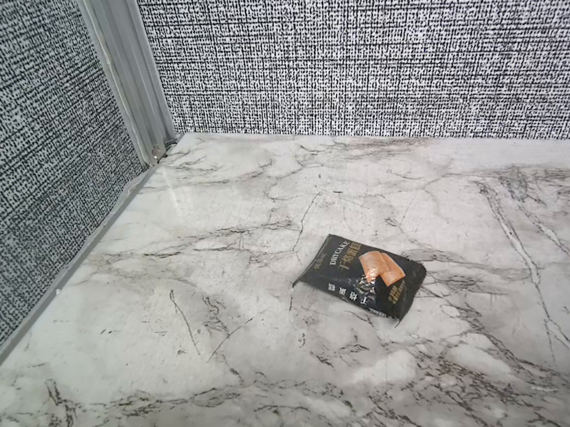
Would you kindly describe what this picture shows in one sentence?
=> A small dark snack packet with a picture of orange-brown food on it lies on a white and grey marble-patterned surface, with speckled black-and-white panels behind and to the left.
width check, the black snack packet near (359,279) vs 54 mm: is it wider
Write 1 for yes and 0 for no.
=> 0
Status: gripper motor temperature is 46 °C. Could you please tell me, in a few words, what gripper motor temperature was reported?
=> 46 °C
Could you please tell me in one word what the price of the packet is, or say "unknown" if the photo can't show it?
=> Unknown
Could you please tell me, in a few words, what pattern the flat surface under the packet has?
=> Grey marble-like veining
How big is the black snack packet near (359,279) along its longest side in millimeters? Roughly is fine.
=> roughly 70 mm
